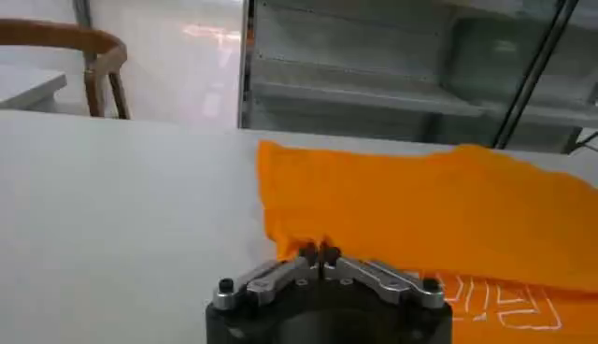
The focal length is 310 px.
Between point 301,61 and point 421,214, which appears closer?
point 421,214

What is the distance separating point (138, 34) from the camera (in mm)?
1394

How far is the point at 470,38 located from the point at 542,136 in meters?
0.839

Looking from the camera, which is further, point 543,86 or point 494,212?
point 543,86

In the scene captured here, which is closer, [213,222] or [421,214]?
[213,222]

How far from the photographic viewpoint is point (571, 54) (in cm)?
139.4

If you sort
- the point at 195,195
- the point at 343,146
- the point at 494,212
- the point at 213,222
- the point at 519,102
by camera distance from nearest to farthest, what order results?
the point at 213,222 → the point at 195,195 → the point at 494,212 → the point at 343,146 → the point at 519,102

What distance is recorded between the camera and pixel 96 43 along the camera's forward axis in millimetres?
1199

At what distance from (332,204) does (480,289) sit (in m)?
0.157

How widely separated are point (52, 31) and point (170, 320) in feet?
4.740

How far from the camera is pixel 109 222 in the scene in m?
0.265

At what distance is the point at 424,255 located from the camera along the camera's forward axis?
0.945ft

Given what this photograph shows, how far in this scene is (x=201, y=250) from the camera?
10.02 inches

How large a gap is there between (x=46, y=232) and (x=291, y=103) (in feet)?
3.996

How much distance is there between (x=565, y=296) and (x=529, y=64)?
3.445ft

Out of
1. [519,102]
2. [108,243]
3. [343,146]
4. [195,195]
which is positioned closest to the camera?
[108,243]

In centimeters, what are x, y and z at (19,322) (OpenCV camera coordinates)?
(-16.7, 8.7, 18.3)

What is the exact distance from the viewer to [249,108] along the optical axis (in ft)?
3.110

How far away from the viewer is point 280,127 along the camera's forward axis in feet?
4.750

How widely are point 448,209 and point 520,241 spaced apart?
0.255 ft

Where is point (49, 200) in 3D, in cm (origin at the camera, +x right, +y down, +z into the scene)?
(-22.7, 2.2, 27.8)

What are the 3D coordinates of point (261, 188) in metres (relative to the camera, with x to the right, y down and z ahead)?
(-0.043, 0.014, 0.345)

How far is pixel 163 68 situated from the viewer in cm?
147.6
